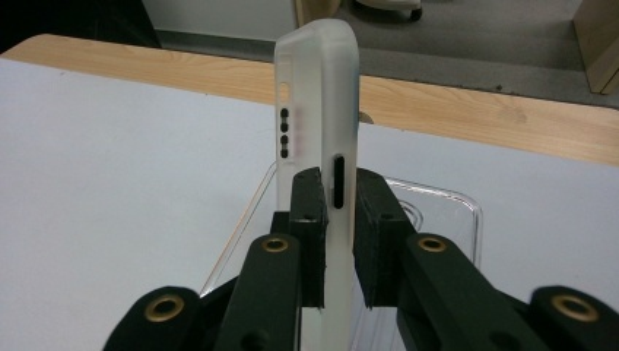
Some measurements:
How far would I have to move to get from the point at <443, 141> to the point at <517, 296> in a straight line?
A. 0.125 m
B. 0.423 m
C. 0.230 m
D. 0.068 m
A.

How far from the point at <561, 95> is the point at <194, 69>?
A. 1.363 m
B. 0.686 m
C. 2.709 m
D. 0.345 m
A.

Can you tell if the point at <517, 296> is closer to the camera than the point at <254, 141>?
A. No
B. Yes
B.

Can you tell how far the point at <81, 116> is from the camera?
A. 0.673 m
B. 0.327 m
B.

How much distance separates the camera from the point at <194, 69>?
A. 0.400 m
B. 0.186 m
A.

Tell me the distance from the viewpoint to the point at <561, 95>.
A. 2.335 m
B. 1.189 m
B.

